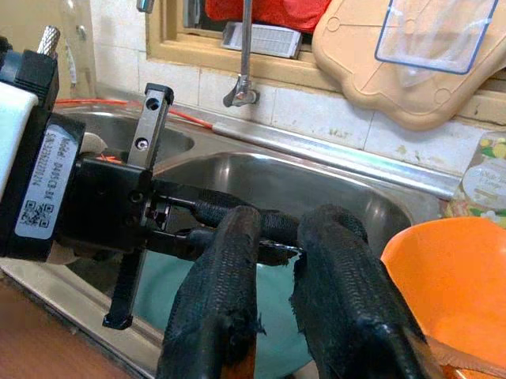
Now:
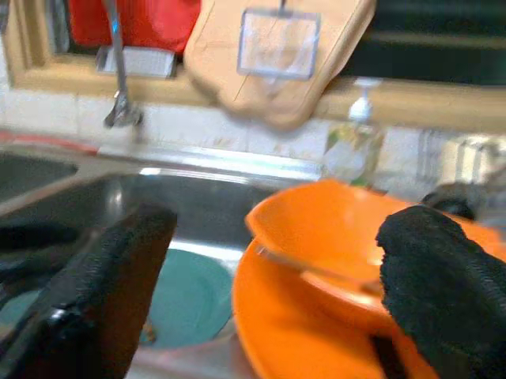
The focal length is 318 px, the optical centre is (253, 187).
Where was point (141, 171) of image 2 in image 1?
[251, 154]
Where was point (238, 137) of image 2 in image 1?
[357, 131]
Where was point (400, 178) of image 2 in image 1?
out of view
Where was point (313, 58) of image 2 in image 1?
[478, 45]
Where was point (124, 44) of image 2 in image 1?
[252, 21]
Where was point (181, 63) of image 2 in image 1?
[308, 44]
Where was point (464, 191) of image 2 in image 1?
out of view
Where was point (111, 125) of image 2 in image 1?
[230, 103]
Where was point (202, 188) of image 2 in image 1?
[310, 181]
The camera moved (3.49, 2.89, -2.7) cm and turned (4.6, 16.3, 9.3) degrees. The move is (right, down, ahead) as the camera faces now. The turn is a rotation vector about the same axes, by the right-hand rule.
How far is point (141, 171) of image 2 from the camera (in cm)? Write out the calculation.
Same point in image 1: (251, 154)
Lens distortion: small
With the camera's turn undone = (251, 154) rotated by (-4.6, -16.3, -9.3) degrees = (155, 187)
Disparity in y = 187 - 171 = 16 px
Pixels from centre = 187 - 187 = 0 px
Depth = (focal length * move down - pixels from centre * move ahead) / disparity = (318 * 2.89 - 0 * (-2.7)) / 16 = (919.02 - 0) / 16 = 919.02 / 16 = 57.4 cm
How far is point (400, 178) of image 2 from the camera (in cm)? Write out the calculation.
Same point in image 1: out of view, so can't triangulate
Depth by eye: about 56.1 cm
